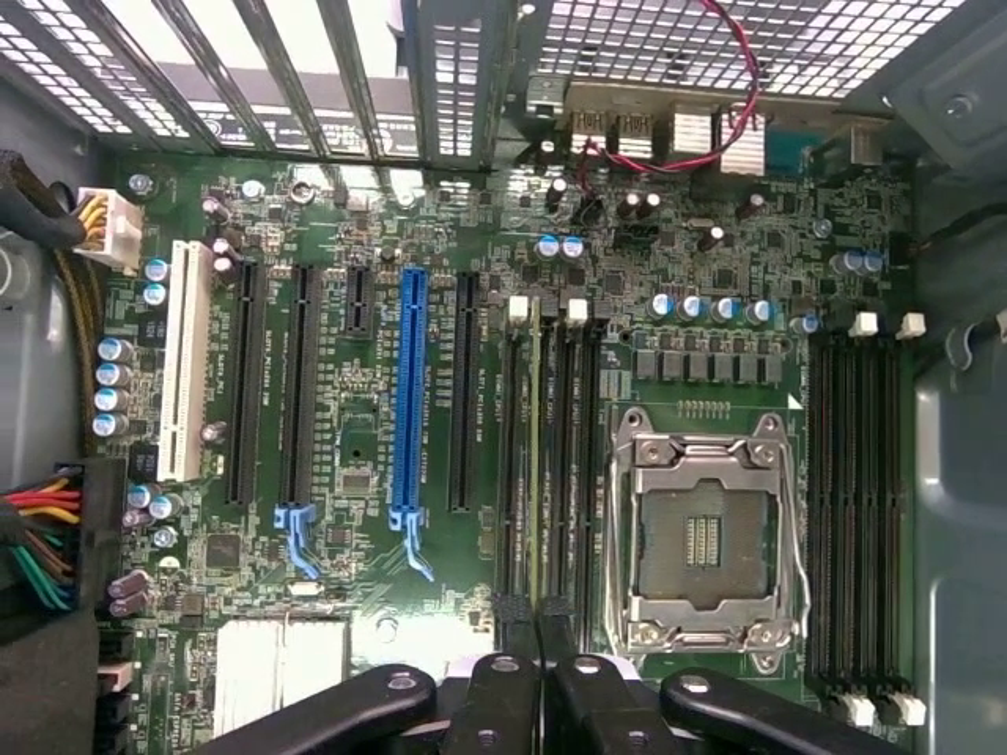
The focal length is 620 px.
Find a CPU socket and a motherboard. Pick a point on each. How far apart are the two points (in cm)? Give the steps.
CPU socket: pixel (704, 565), depth ≈ 24.0 cm
Motherboard: pixel (403, 408), depth ≈ 23.0 cm
Difference across the image ≈ 13.1 cm
Depth difference = 24.0 - 23.0 = 1.0 cm
Straight-line distance = sqrt(difference across the image^2 + depth difference^2) = sqrt(13.1^2 + 1.0^2) = 13.1 cm
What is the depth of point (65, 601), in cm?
20.1
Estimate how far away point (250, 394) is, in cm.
23.0
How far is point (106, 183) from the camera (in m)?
0.231
